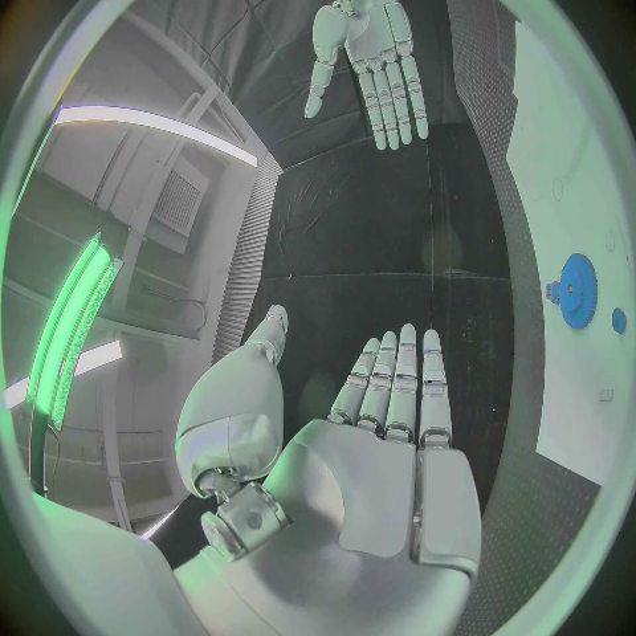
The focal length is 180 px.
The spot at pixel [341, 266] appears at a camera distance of 85.1 centimeters.
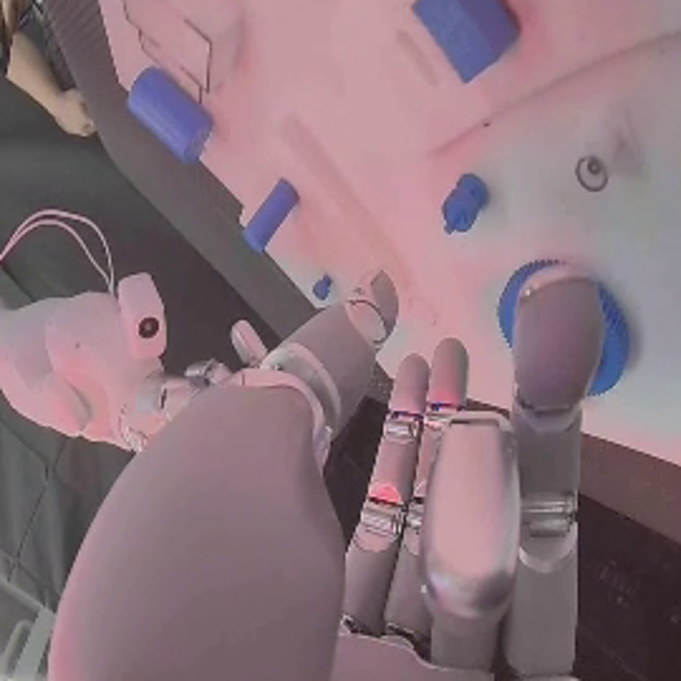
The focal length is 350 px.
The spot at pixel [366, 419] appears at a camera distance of 117.5 centimeters.
